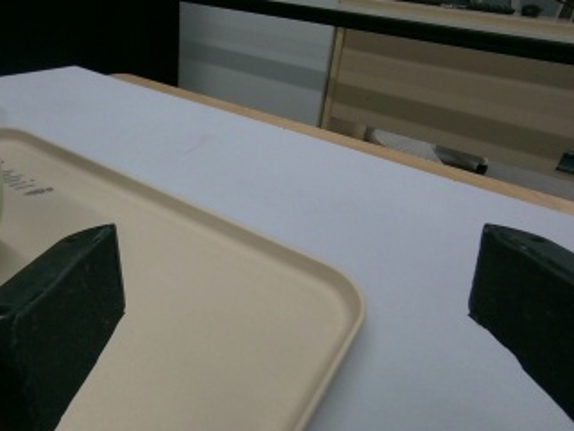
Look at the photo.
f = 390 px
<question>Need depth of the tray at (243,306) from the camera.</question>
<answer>8.3 inches</answer>
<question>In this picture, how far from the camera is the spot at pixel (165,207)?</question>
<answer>11.0 inches</answer>
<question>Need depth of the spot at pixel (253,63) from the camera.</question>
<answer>57.7 inches</answer>
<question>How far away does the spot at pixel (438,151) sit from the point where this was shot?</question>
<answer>71.2 inches</answer>
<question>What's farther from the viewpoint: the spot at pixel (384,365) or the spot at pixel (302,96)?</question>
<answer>The spot at pixel (302,96)</answer>
